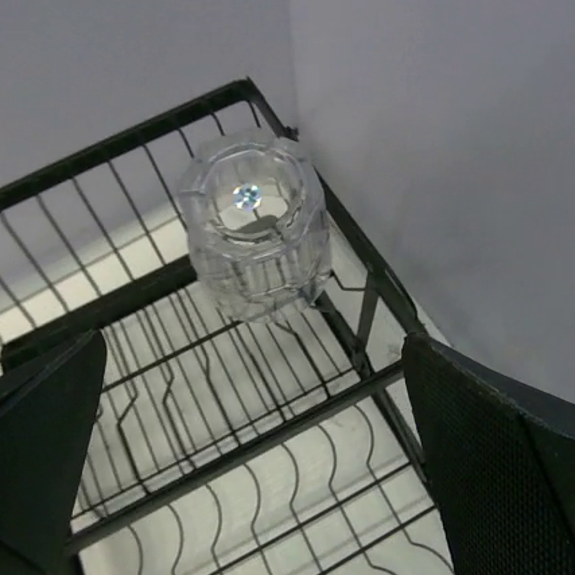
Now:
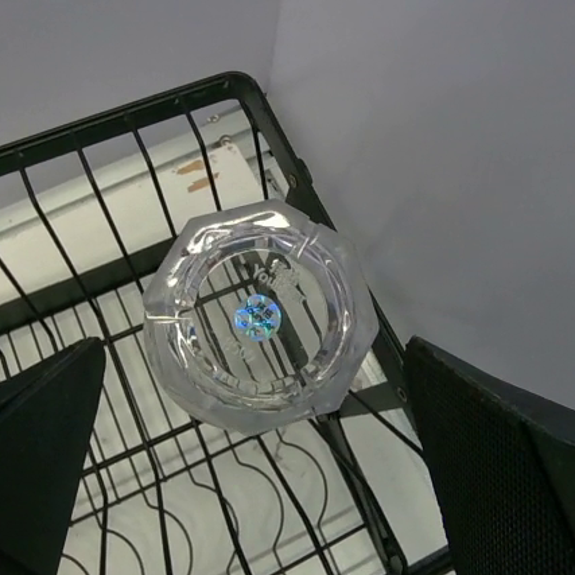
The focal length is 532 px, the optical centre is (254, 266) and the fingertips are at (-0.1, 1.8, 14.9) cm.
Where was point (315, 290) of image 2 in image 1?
[284, 179]
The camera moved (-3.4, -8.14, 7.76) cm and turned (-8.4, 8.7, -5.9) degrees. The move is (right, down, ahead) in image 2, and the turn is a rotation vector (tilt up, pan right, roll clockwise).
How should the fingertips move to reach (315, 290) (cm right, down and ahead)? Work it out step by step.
Match in image 1: (284, 179)
Lens distortion: small
With the camera's turn undone = (284, 179) rotated by (8.4, -8.7, 5.9) degrees = (216, 96)
Disparity in y = 96 - 290 = -194 px
Pixels from centre = 96 - 266 = -170 px
Depth = (focal length * move down - pixels from centre * move ahead) / disparity = (532 * (-8.14) - (-170) * 7.76) / (-194) = (-4330.48 - (-1319.2)) / (-194) = -3011.28 / (-194) = 15.5 cm
Right of the camera = (x - centre x) * depth / focal length = (315 - 254) * 15.5 / 532 = 1.8 cm
Down from the camera = (y - centre y) * depth / focal length = (290 - 266) * 15.5 / 532 = 0.7 cm
From the fingertips = (right, down, depth) - fingertips = (1.8, 0.7, 15.5) - (-0.1, 1.8, 14.9) = (1.9, -1.1, 0.6) cm
If I closed now, would that point be between the fingertips? maybe
